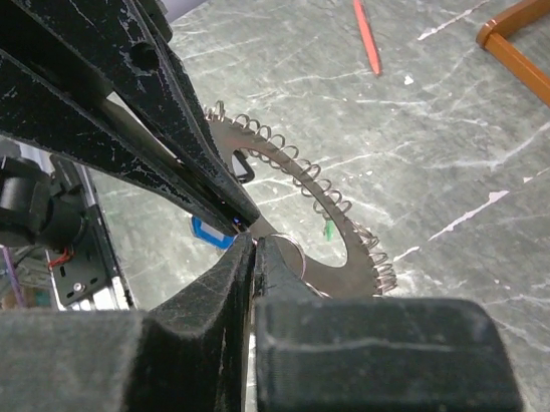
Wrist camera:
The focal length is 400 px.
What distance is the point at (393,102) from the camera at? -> 48.9 centimetres.
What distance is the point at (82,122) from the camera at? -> 10.8 centimetres.
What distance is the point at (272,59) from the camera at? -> 55.7 centimetres.
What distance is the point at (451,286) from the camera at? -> 40.5 centimetres.
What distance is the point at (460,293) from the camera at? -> 40.1 centimetres.
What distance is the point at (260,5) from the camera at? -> 59.9 centimetres.
